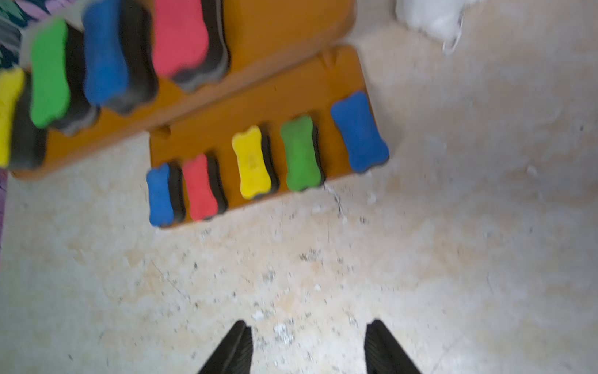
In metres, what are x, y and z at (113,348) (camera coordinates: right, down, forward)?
(-0.249, 0.203, 0.327)

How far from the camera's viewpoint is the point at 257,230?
281 mm

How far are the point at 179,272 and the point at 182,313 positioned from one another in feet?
0.150

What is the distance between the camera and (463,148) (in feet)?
0.739

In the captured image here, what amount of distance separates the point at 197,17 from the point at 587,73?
302 mm

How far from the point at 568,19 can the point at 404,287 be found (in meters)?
0.259

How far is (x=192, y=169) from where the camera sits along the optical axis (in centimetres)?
28.7

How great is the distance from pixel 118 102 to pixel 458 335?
308 millimetres

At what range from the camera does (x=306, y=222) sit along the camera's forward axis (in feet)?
0.864

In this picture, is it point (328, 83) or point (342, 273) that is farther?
point (328, 83)

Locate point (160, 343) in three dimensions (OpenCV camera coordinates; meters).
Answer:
(-0.173, 0.182, 0.303)

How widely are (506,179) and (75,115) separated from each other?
34.1cm

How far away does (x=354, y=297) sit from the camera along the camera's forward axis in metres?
0.237

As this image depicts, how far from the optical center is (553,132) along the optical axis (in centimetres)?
20.5

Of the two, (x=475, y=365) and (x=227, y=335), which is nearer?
(x=227, y=335)

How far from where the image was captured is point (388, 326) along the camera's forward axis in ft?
0.736

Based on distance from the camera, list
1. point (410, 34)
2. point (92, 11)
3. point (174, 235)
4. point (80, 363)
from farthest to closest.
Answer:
point (80, 363), point (174, 235), point (410, 34), point (92, 11)

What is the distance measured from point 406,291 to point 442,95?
0.577 feet

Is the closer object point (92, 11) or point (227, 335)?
point (227, 335)

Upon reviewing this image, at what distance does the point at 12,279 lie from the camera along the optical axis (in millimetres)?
421

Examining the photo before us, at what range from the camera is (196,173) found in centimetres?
28.4

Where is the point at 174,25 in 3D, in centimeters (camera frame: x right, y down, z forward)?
(-7.1, -8.6, 14.2)

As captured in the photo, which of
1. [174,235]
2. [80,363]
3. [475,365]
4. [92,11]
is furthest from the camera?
[80,363]
